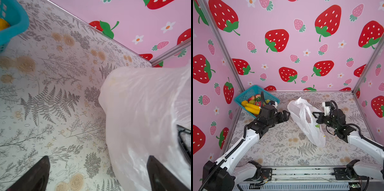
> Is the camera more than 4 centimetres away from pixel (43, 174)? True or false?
True.
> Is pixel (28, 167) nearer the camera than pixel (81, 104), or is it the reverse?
pixel (28, 167)
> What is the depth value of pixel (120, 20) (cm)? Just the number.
50.4
